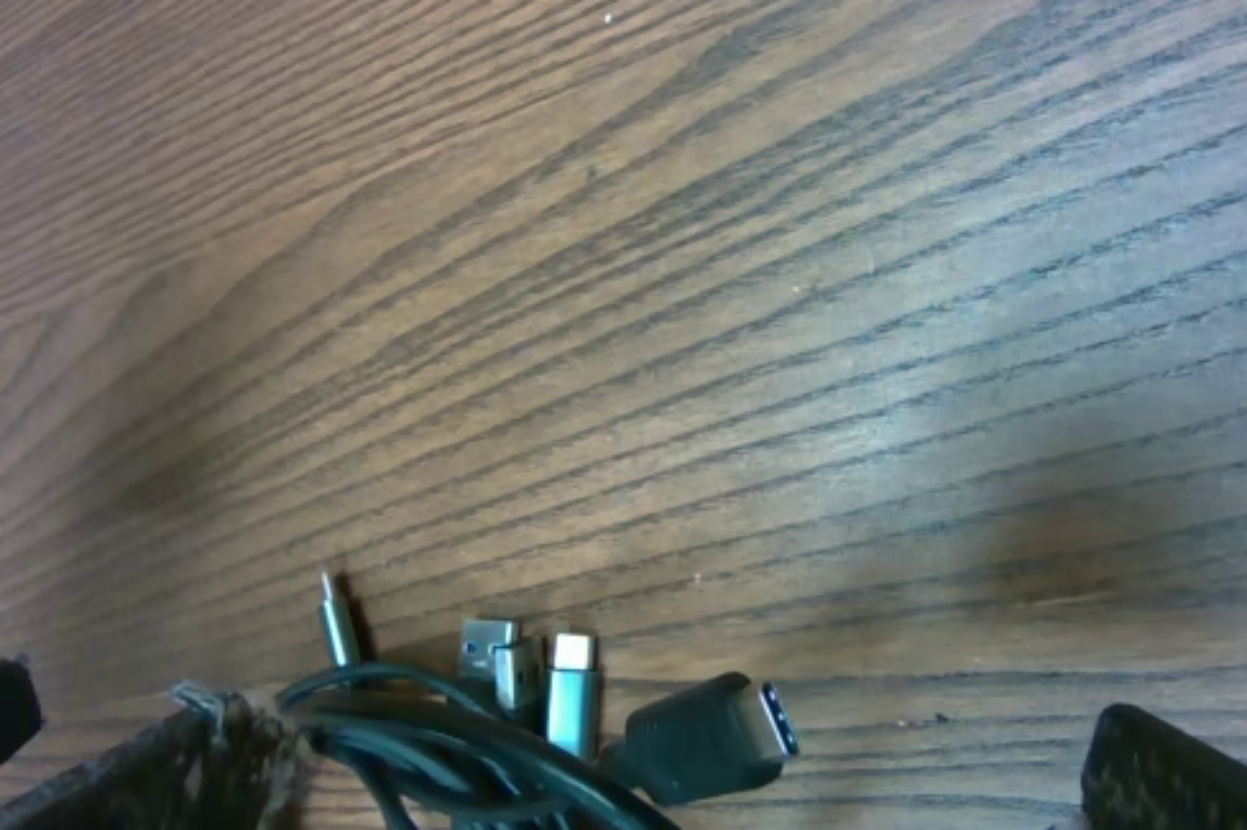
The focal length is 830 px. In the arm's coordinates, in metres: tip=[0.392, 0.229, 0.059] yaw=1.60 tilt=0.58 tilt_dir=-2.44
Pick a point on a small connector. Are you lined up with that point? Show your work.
Small connector: pixel (709, 747)
Spot straight below the gripper: (692, 739)
Gap right in the picture ≈ 0.002 m
Gap up in the picture ≈ -0.001 m
Picture right, in the arm's axes = (cos(yaw), sin(yaw)) = (cos(1.60), sin(1.60)) = (-0.029, 1.000)
Picture up, in the arm's axes = (-sin(yaw), cos(yaw)) = (-1.000, -0.029)
Move = gap right * picture right + gap up * picture up = 0.002 * (-0.029, 1.000) + (-0.001) * (-1.000, -0.029) = (0.001, 0.002) m
Target = tip + move = (0.392, 0.229) + (0.001, 0.002) = (0.393, 0.231) m
Distance to move = sqrt(0.001^2 + 0.002^2) = 0.002 m
Lined up (within 0.02 m)? 0.002 < 0.02, so yes
